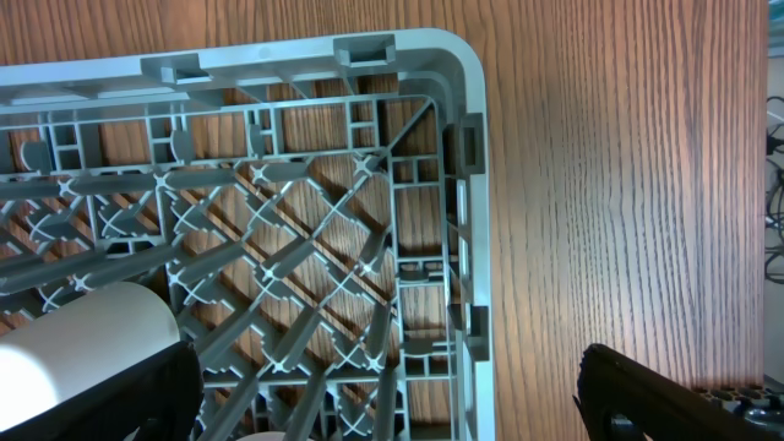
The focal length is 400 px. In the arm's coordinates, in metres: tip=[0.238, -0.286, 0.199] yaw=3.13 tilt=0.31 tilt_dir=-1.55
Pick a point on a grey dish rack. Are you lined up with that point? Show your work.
Grey dish rack: at (159, 90)
Going straight down, the gripper lands at: (393, 234)
Offset right in the image: about -0.135 m
Offset up in the image: about 0.092 m
Image right, in the arm's axes = (cos(yaw), sin(yaw)) = (cos(3.13), sin(3.13)) = (-1.000, 0.012)
Image up, in the arm's axes = (-sin(yaw), cos(yaw)) = (-0.012, -1.000)
Move = offset right * image right + offset up * image up = -0.135 * (-1.000, 0.012) + 0.092 * (-0.012, -1.000) = (0.134, -0.094) m
Goal = tip + move = (0.238, -0.286) + (0.134, -0.094) = (0.372, -0.380) m
Distance to move = sqrt(0.134^2 + (-0.094)^2) = 0.164 m
Lined up (within 0.02 m)? 0.164 >= 0.02, so no
